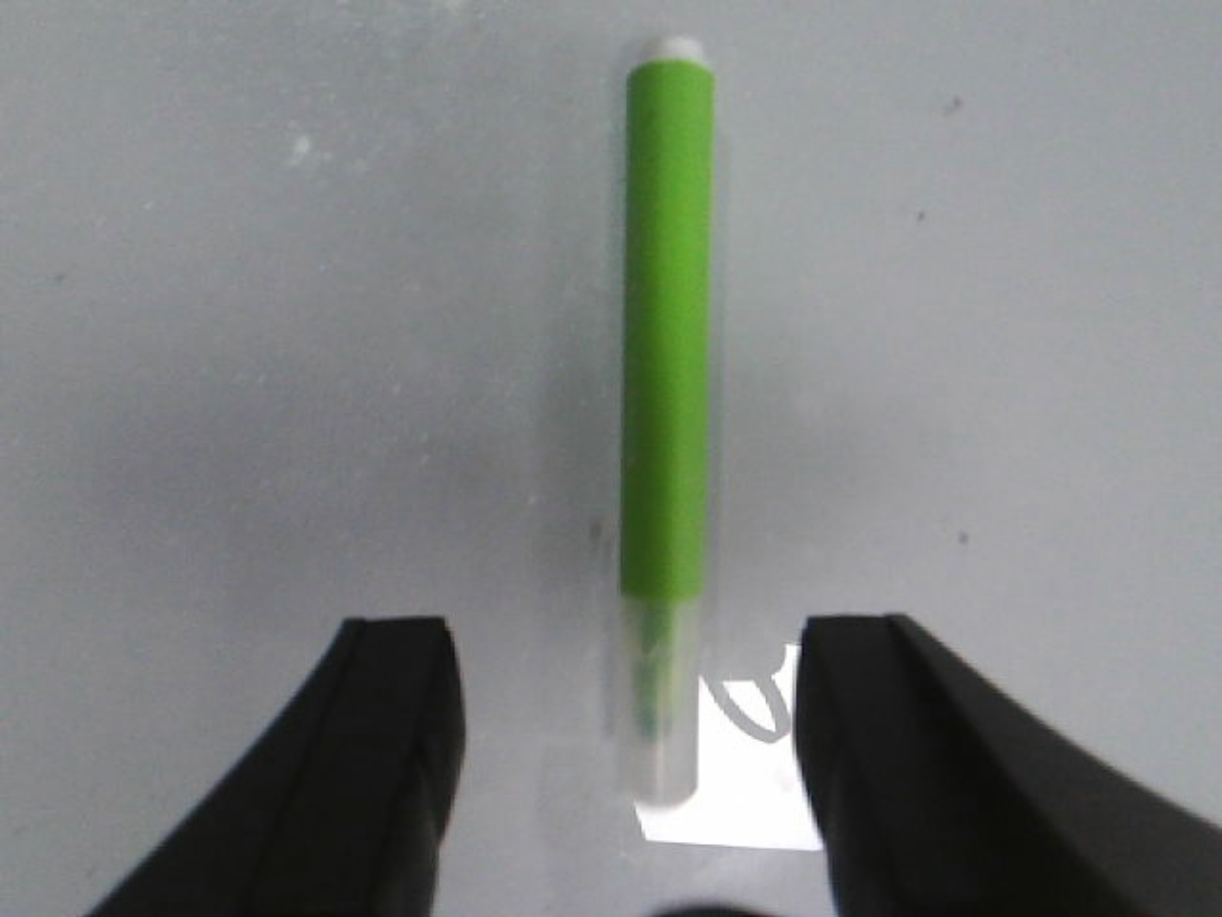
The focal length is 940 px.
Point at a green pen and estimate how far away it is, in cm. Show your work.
Pixel: (663, 463)
Edge pixels: (624, 420), (708, 421)
Apparent size = √((708 − 624)² + (421 − 420)²) = 84 px
Real size ≈ 1.6 cm
Distance = focal length × real size ÷ apparent size = 940 × 1.6 ÷ 84 = 17.9 cm
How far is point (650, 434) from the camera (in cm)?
18.1
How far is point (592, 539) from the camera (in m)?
0.186
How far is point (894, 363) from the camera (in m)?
0.187
